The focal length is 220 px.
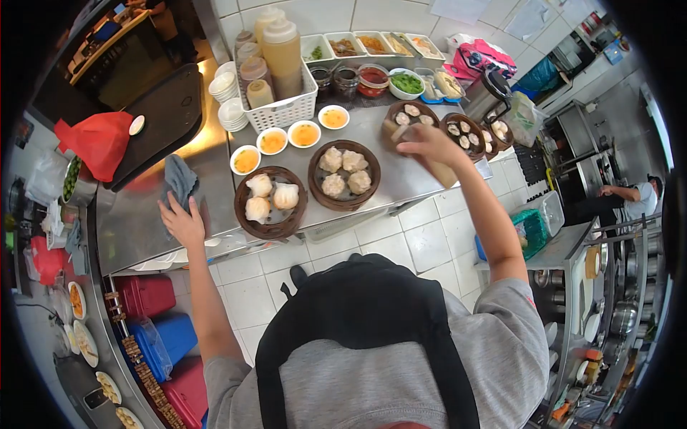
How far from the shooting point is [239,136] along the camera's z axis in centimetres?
48.5

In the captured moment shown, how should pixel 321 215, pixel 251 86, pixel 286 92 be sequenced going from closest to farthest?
pixel 251 86 < pixel 286 92 < pixel 321 215

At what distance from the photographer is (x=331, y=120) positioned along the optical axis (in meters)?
0.50

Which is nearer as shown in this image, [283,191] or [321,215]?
[283,191]

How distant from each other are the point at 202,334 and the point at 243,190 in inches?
11.43

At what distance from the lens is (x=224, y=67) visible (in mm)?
419

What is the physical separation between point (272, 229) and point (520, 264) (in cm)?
47.4

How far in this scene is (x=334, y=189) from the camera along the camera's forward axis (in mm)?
409

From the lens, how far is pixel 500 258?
0.31m

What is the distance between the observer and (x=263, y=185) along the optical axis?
40.1 cm

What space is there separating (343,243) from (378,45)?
3.399ft

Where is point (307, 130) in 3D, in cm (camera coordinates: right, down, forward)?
(-8.6, -21.9, 48.1)

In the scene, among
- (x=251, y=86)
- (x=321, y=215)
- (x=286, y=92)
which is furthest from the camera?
(x=321, y=215)

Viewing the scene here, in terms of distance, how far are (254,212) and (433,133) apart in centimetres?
35.0

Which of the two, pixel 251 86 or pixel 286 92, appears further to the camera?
pixel 286 92

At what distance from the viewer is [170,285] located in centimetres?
109.9

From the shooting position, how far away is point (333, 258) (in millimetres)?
1291

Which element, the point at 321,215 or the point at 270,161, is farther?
the point at 321,215

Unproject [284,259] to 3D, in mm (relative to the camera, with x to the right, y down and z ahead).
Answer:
(-345, 215, 1244)

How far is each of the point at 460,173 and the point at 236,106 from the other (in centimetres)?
51.2

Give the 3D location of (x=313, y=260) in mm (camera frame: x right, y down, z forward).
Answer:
(-182, 220, 1280)

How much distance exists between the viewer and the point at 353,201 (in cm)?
42.3

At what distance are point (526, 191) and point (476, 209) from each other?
6.435 ft
